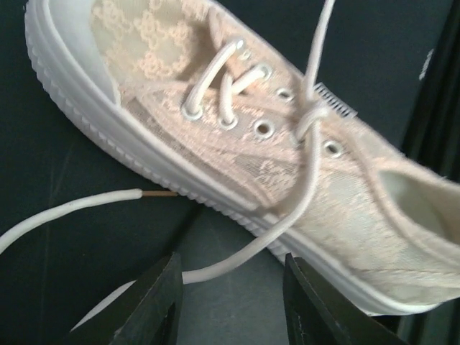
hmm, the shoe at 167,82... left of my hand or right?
For the shoe at 167,82, it's left.

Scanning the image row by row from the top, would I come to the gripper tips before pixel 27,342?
Yes.

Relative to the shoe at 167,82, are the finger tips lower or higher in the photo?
In the photo, the finger tips appear lower than the shoe at 167,82.

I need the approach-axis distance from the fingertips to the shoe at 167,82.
That'd be 4.9 centimetres.

